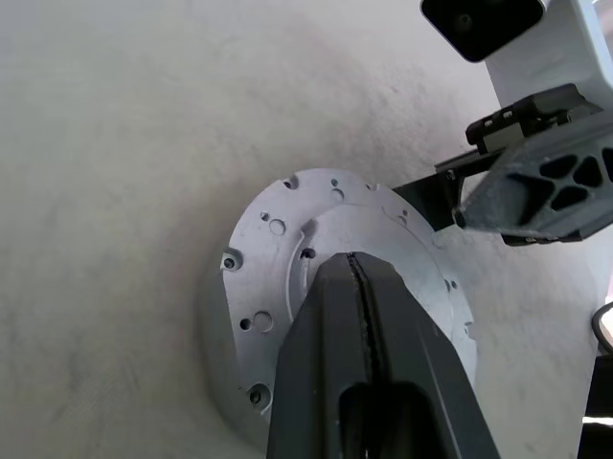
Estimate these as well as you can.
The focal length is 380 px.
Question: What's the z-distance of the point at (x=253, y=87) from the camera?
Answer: approximately 0.17 m

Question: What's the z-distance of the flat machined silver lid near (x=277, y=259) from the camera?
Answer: approximately 0.11 m

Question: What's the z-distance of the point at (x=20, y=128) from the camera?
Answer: approximately 0.11 m

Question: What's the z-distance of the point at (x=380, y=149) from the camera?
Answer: approximately 0.22 m

